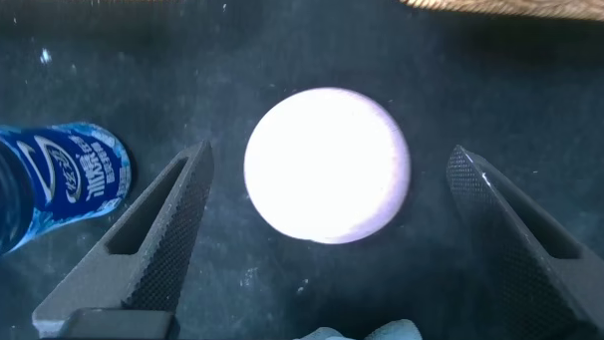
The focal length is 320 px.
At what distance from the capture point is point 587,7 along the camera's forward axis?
13.5 centimetres

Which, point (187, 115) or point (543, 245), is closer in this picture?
point (543, 245)

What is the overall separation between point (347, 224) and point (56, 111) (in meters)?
0.16

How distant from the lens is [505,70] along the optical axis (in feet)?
0.49

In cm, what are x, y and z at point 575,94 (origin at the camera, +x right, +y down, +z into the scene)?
(12.9, -3.6, 15.0)

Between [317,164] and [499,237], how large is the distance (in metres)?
0.06

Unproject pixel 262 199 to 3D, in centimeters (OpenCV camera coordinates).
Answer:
(-1.5, 1.2, 12.6)

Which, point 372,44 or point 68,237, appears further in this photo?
point 68,237

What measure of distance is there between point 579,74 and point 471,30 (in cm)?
5.4

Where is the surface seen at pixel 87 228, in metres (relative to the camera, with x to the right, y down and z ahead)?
(-0.118, 0.032, 0.177)

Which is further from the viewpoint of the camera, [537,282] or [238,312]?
[238,312]

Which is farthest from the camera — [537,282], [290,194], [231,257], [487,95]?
[231,257]

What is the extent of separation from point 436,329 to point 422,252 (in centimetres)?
4.4

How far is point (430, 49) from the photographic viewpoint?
15.2 cm

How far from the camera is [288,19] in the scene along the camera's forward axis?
155 millimetres

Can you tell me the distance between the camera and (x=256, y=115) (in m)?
0.16

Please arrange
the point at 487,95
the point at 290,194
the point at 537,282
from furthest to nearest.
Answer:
1. the point at 487,95
2. the point at 290,194
3. the point at 537,282

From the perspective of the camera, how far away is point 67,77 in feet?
0.55

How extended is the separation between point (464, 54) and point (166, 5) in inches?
5.72

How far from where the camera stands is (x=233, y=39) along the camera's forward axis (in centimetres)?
15.8

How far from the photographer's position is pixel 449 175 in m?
0.13

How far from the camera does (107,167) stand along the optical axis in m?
0.15

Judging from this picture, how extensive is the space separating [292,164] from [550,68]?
132mm
